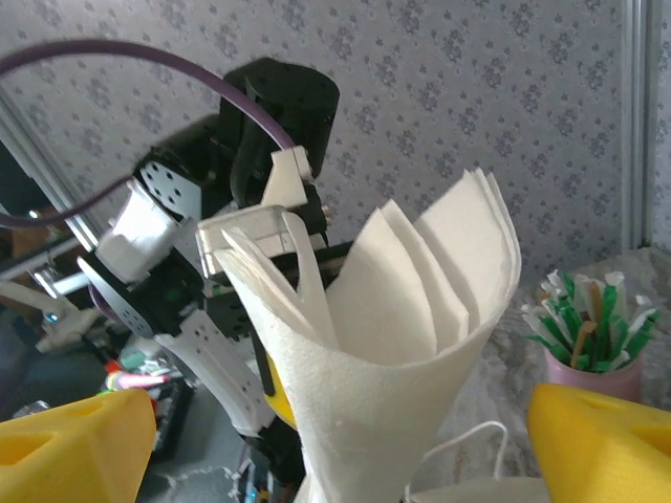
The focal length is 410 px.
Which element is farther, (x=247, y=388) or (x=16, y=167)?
(x=16, y=167)

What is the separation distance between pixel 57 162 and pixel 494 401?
84.9cm

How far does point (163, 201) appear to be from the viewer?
325 millimetres

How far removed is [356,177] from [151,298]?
435mm

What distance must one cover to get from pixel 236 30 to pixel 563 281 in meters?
0.607

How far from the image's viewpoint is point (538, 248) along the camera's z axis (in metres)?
0.874

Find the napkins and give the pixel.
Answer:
[409,346]

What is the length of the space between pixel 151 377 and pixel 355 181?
0.673 meters

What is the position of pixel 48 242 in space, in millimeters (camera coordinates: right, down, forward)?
(-618, -20, 869)

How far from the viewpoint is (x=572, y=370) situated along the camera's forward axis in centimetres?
47.8

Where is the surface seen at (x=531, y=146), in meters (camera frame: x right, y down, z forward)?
(0.365, -0.199, 0.765)

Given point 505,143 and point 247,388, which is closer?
point 247,388

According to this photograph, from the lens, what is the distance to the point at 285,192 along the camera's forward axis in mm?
186

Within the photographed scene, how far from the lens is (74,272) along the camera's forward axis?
0.902 metres

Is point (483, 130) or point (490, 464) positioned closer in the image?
point (490, 464)

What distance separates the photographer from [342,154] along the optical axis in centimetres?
74.6

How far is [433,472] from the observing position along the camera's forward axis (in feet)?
1.938

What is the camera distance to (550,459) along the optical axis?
0.085 metres
